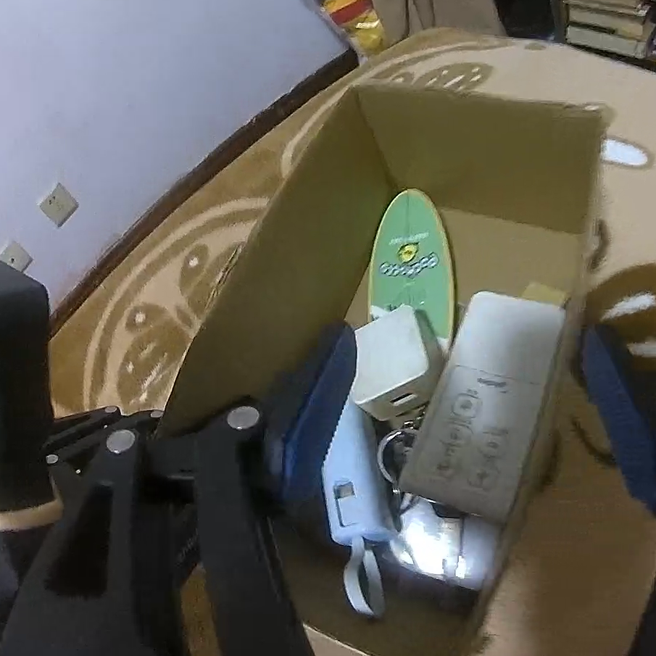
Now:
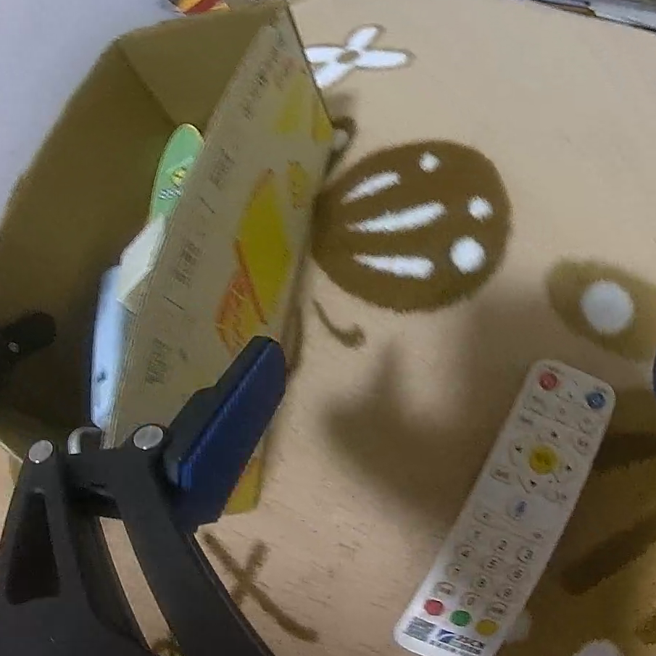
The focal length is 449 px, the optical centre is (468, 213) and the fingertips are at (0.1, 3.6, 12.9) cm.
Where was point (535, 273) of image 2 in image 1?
out of view
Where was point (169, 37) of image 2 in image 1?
[419, 102]
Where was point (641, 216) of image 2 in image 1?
out of view
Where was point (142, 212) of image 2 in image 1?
[354, 282]
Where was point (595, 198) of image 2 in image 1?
out of view
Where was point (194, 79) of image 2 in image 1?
[439, 150]
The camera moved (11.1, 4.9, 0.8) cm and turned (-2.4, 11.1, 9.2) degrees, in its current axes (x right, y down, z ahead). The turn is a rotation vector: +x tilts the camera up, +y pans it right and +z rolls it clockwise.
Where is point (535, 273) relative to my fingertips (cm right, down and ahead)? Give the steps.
Match in image 1: out of view, so can't triangulate
Depth ≈ 22.2 cm
Right of the camera = (x − centre x) × depth ÷ focal length = (535 − 468) × 22.2 ÷ 449 = 3.3 cm
Down from the camera = (y − centre y) × depth ÷ focal length = (273 − 213) × 22.2 ÷ 449 = 3.0 cm
Offset = (right, down, depth) − fingertips = (3.3, 3.0, 22.2) − (0.1, 3.6, 12.9) = (3.2, -0.6, 9.3) cm
Would the fingertips close on that exact spot? no
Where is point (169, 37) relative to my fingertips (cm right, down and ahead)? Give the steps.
Match in image 1: (419, 102)
Lens distortion: too large to triangulate
Depth ≈ 21.4 cm
Right of the camera ≈ -18.4 cm
Down from the camera ≈ -10.8 cm
Offset = (right, down, depth) − fingertips = (-18.4, -10.8, 21.4) − (0.1, 3.6, 12.9) = (-18.5, -14.4, 8.5) cm
Would the fingertips close on that exact spot? no
